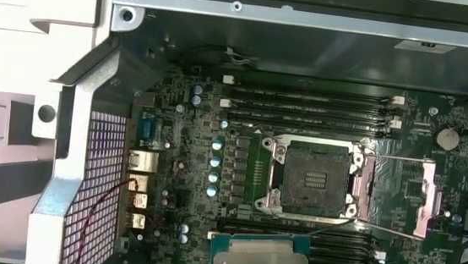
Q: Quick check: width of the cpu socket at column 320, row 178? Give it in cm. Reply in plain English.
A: Looks like 9.0 cm.
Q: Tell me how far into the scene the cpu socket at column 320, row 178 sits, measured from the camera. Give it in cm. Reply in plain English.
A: Depth: 30.4 cm.
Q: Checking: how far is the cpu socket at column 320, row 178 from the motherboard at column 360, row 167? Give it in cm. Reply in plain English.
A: Straight line: 3.6 cm.
